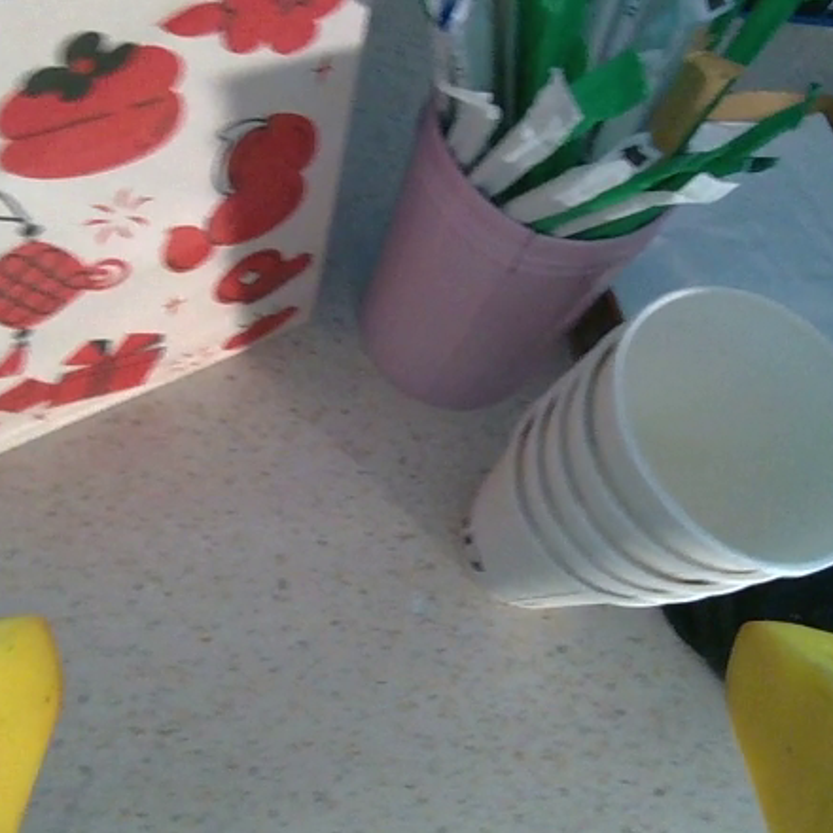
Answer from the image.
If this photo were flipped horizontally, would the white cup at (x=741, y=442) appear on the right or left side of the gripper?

left

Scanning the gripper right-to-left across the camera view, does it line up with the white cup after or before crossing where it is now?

before

